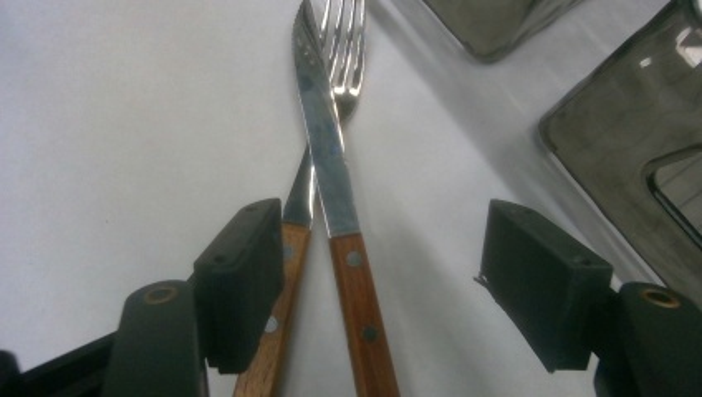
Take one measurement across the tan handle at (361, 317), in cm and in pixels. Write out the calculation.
Real span: about 1.3 cm
Opposite edges: (345, 320), (379, 314)
Span in pixels = sqrt((379 - 345)^2 + (320 - 314)^2) = 35 px
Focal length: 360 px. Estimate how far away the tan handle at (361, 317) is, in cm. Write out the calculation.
Depth = focal length * real span / span in pixels = 360 * 1.3 / 35 = 13.4 cm
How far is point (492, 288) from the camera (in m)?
0.093
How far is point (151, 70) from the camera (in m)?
0.169
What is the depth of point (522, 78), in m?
0.158
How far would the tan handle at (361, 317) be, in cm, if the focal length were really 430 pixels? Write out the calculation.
Depth = focal length * real span / span in pixels = 430 * 1.3 / 35 = 16.0 cm
